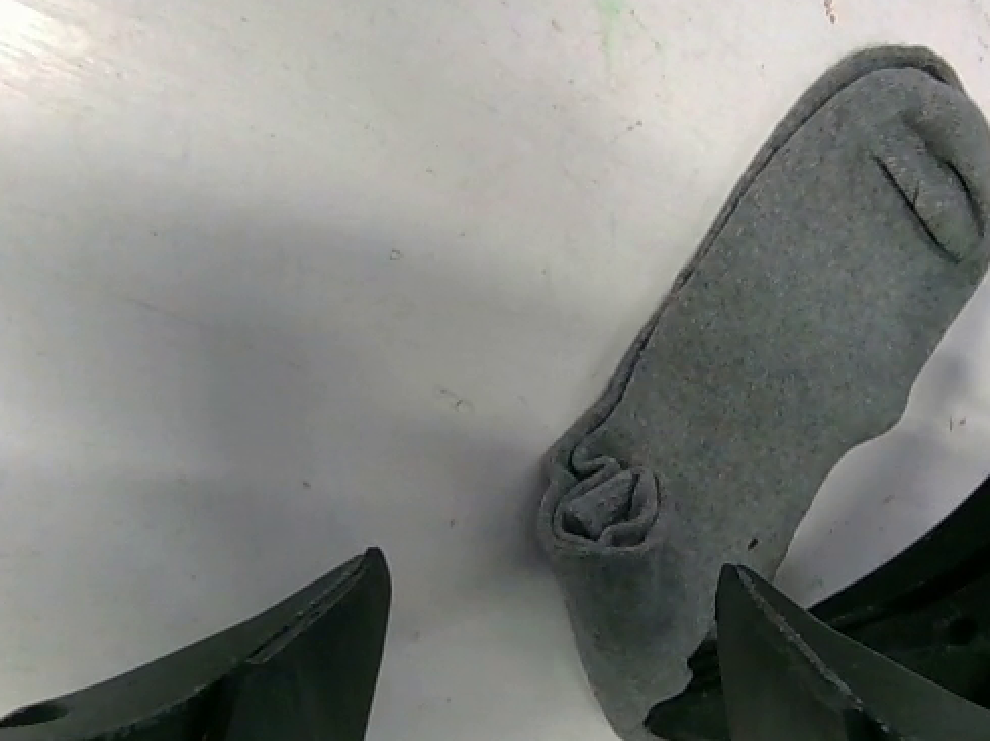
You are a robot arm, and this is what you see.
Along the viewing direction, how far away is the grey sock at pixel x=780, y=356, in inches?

~8.4 inches

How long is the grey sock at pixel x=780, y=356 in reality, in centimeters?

~17.0 centimeters

